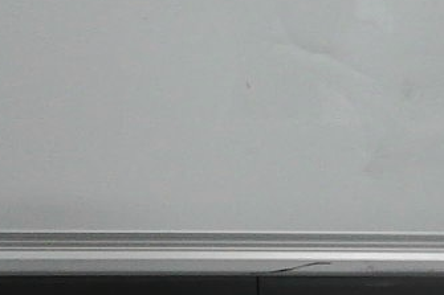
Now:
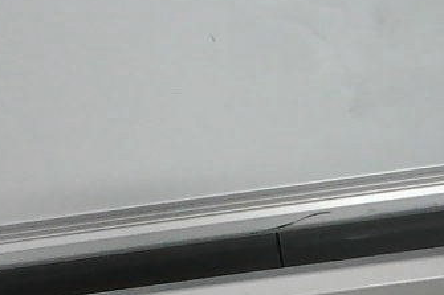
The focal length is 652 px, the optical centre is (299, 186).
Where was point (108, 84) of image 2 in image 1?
[139, 113]
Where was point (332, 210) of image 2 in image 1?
[332, 262]
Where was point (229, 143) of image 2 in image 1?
[245, 185]
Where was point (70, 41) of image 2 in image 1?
[112, 69]
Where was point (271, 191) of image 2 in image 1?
[276, 236]
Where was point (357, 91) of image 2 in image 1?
[374, 154]
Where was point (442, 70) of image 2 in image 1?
out of view
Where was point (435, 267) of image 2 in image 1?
out of view
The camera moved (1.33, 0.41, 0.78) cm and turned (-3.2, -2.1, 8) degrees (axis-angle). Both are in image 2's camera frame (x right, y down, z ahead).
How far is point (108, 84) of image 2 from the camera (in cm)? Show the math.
In image 1: (139, 113)
Lens distortion: small
Without the rotation = (139, 113) rotated by (3.2, 2.1, -8) degrees = (152, 98)
Shift in x = 152 − 108 = 44 px
Pixels from centre = 152 − 299 = -147 px
Depth = (focal length × move right − pixels from centre × move ahead) ÷ shift = (652 × 1.33 − (-147) × 0.78) ÷ 44 = (867.16 − (-114.66)) ÷ 44 = 981.82 ÷ 44 = 22.3 cm
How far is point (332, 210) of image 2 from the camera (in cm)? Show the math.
In image 1: (332, 262)
Lens distortion: small
Without the rotation = (332, 262) rotated by (3.2, 2.1, -8) degrees = (363, 219)
Shift in x = 363 − 332 = 31 px
Pixels from centre = 363 − 299 = 64 px
Depth = (focal length × move right − pixels from centre × move ahead) ÷ shift = (652 × 1.33 − 64 × 0.78) ÷ 31 = (867.16 − 49.92) ÷ 31 = 817.24 ÷ 31 = 26.4 cm
